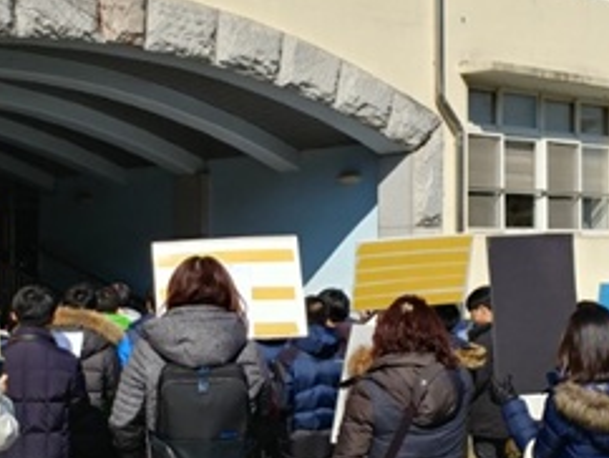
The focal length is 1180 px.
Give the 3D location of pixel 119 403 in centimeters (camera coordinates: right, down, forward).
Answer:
(-71, 67, 448)

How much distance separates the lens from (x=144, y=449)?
458 cm

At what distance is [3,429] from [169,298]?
84 centimetres

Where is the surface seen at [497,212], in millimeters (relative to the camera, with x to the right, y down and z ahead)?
(2289, -189, 14239)

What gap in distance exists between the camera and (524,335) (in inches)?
221

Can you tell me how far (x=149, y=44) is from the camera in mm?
10385

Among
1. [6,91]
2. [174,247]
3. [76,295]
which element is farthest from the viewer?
[6,91]

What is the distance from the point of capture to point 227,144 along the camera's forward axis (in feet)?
45.9

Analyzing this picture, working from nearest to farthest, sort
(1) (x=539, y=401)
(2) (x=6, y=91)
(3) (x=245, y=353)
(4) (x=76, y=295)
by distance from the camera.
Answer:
(3) (x=245, y=353), (1) (x=539, y=401), (4) (x=76, y=295), (2) (x=6, y=91)

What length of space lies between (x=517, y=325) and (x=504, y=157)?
9.03 m

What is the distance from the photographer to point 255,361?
14.9 ft

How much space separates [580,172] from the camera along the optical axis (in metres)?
15.7

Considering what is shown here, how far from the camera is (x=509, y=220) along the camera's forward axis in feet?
47.8

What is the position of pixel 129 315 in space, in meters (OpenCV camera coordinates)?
(-1.30, 0.65, 8.73)

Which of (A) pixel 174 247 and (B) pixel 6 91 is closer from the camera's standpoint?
(A) pixel 174 247

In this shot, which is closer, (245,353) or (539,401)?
(245,353)

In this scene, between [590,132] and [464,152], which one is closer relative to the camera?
[464,152]

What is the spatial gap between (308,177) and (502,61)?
261 centimetres

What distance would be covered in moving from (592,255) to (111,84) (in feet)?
23.2

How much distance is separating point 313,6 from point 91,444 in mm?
6179

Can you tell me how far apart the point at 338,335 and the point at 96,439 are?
1.62 meters

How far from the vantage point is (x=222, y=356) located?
4.39m

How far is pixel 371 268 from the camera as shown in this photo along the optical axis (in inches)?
268
